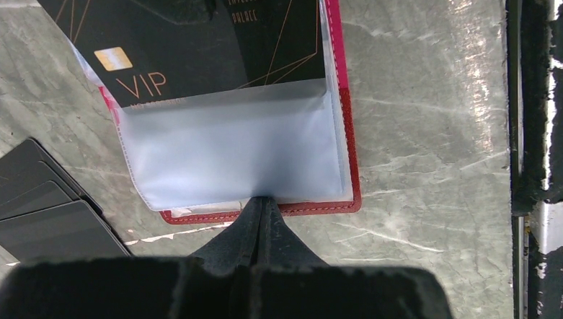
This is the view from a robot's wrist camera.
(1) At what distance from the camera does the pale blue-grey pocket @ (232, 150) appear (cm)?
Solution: 13 cm
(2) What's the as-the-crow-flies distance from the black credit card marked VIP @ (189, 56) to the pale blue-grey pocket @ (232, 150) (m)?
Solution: 0.04 m
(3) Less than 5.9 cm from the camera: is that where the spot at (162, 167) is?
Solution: no
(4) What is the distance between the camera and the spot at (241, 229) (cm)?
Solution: 10 cm
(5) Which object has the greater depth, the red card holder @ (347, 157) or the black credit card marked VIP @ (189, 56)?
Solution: the red card holder
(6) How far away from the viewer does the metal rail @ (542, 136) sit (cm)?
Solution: 12 cm
